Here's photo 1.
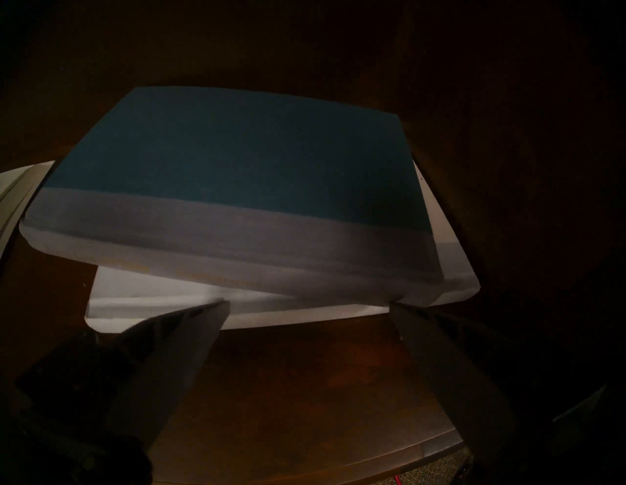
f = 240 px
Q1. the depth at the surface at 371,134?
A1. Around 16.1 centimeters.

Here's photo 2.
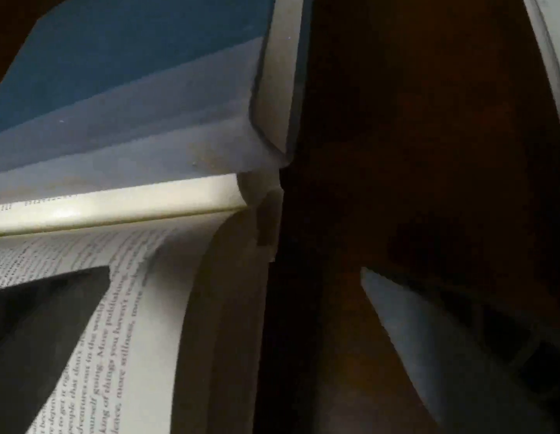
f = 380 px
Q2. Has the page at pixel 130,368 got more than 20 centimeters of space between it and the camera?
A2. no

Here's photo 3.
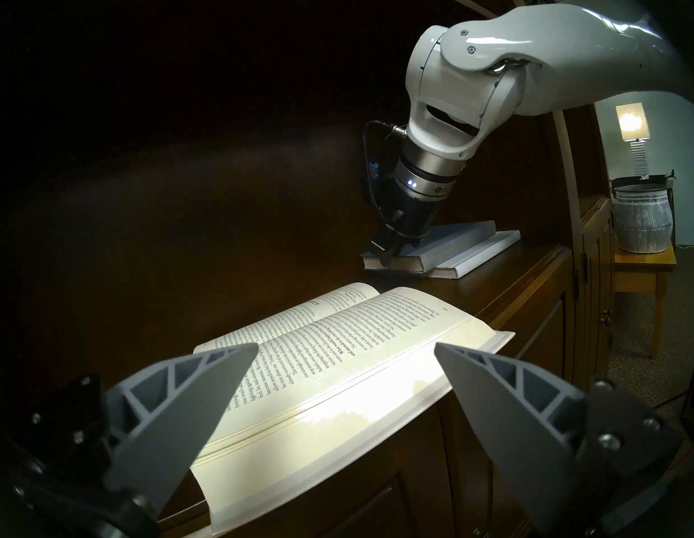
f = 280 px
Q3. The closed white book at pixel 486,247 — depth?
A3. Close to 47.6 centimeters.

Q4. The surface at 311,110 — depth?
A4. About 48.8 centimeters from the camera.

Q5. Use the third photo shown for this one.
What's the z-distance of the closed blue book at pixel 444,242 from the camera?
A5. Roughly 46.6 centimeters.

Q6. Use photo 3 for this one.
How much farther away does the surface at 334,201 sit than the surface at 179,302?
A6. It's 14.1 centimeters deeper.

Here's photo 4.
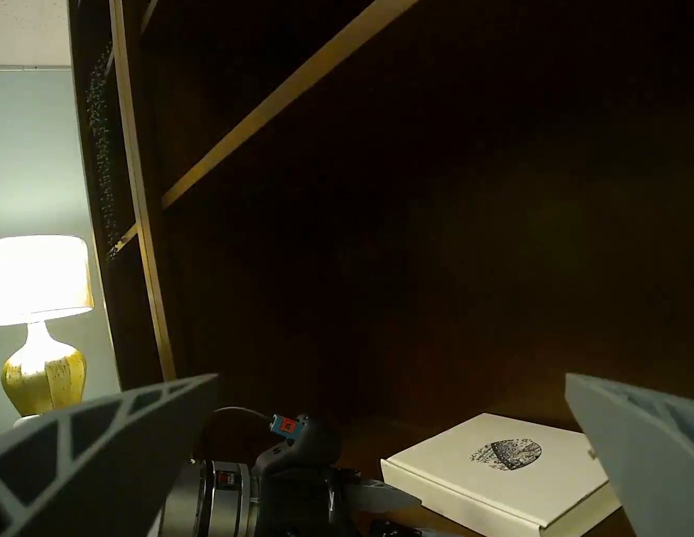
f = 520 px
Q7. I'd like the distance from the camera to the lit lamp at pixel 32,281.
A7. It's about 190.7 centimeters away.

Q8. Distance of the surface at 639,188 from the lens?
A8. About 43.5 centimeters.

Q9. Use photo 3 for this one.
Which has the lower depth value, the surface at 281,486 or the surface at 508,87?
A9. Looks like the surface at 281,486.

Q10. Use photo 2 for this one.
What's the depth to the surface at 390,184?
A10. 14.2 centimeters, roughly.

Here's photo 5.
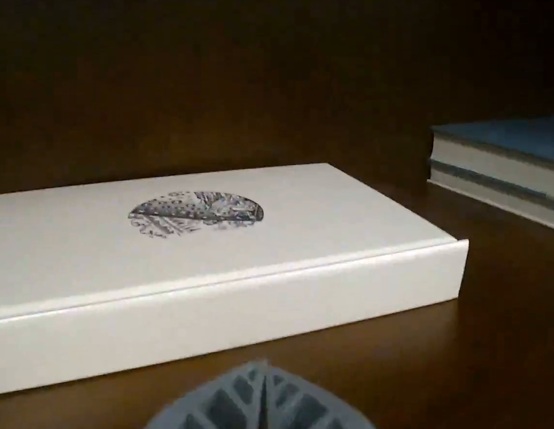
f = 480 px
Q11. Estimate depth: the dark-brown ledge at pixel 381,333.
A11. 21.1 centimeters.

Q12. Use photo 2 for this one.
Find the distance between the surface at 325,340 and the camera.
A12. Its depth is about 13.7 centimeters.

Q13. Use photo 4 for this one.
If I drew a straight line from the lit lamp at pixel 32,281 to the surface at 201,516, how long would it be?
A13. Approximately 190.9 centimeters.

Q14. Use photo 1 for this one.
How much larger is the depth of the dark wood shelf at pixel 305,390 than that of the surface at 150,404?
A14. Something like 6.5 centimeters.

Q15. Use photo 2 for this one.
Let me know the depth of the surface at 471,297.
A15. It's 8.2 centimeters away.

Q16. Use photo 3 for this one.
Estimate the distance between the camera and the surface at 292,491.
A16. Around 12.7 centimeters.

